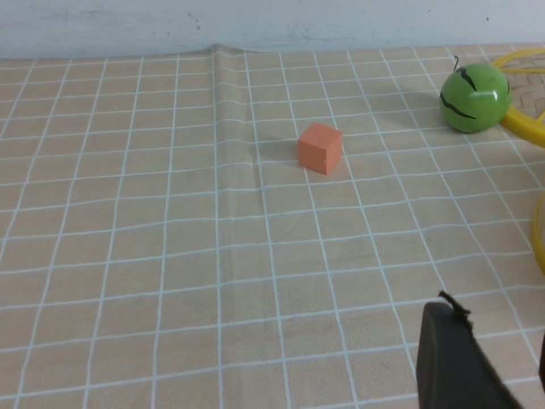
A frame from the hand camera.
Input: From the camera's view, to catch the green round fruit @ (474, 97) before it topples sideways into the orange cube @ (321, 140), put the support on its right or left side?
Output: left
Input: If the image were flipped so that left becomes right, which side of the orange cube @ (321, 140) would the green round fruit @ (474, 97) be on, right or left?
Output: left
